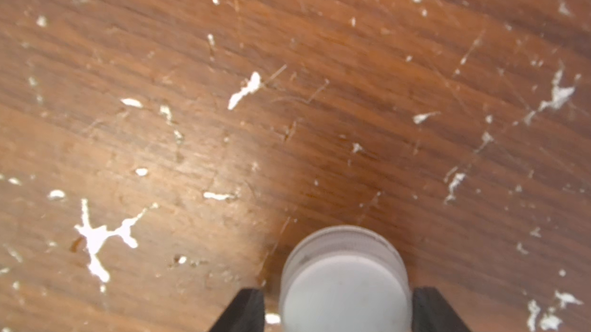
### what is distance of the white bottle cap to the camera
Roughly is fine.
approx. 0.09 m

